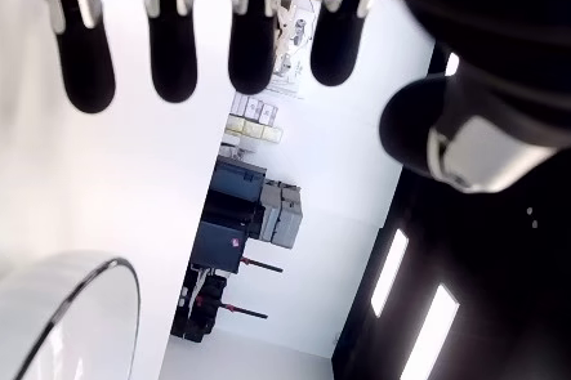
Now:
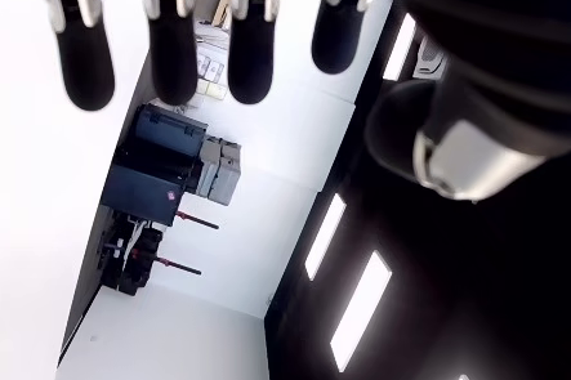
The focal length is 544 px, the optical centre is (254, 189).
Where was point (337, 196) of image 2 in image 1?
[399, 231]
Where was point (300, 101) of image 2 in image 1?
[356, 138]
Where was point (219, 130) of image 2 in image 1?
[278, 174]
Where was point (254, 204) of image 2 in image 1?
[317, 245]
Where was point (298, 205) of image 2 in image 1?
[361, 243]
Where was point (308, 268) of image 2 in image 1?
[374, 305]
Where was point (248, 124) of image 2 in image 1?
[305, 165]
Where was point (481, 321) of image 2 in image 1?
[549, 345]
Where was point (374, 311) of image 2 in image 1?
[443, 343]
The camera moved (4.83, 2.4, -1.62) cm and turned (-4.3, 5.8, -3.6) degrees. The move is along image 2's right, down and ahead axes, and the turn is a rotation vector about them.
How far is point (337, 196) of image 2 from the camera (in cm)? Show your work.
Match in image 1: (399, 231)
Lens distortion: small
Corrected for the turn = (399, 231) rotated by (4.3, -5.8, 3.6) degrees = (339, 197)
Shift in x = 339 − 337 = 2 px, too small to triangulate
Depth ≈ 491.2 cm
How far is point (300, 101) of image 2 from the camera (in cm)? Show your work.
Match in image 1: (356, 138)
Lens distortion: small
Corrected for the turn = (356, 138) rotated by (4.3, -5.8, 3.6) degrees = (305, 102)
Shift in x = 305 − 300 = 5 px, too small to triangulate
Depth ≈ 470.9 cm
